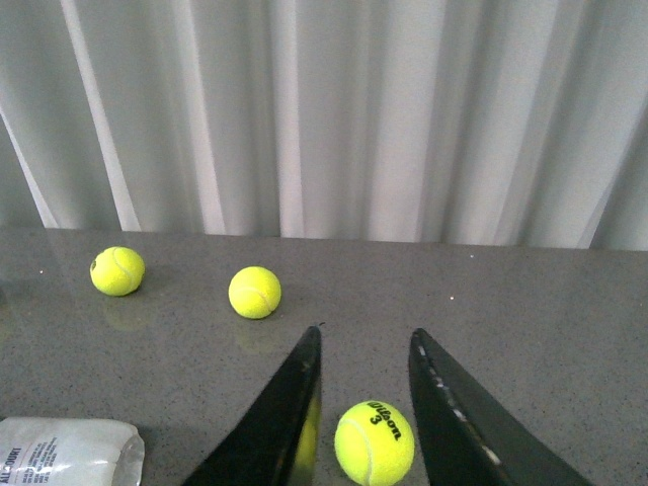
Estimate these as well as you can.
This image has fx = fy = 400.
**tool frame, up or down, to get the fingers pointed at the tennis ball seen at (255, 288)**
down

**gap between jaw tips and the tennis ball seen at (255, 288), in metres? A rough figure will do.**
0.41

